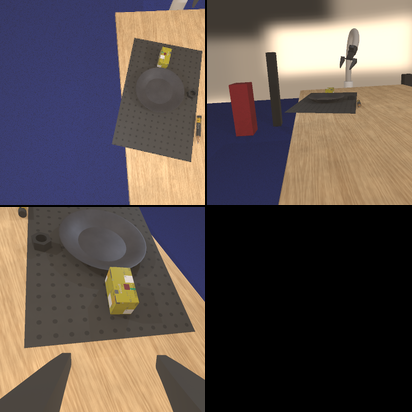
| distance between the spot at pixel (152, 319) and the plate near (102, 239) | 0.249m |
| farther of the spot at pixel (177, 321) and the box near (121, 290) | the spot at pixel (177, 321) |
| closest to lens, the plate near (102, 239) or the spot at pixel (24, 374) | the spot at pixel (24, 374) |
